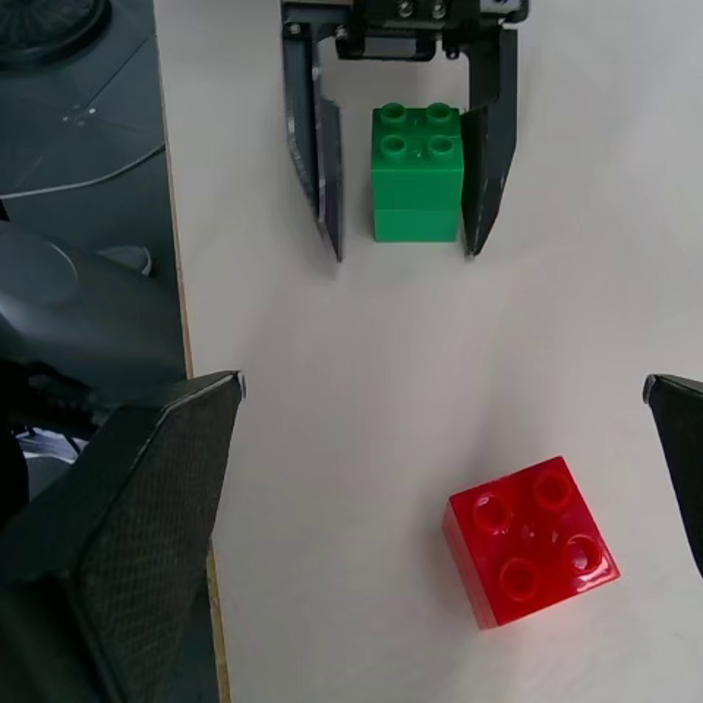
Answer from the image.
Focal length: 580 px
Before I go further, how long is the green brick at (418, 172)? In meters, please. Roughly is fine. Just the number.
0.05
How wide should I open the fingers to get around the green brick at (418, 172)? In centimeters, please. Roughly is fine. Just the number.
3
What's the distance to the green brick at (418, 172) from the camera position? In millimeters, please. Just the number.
183
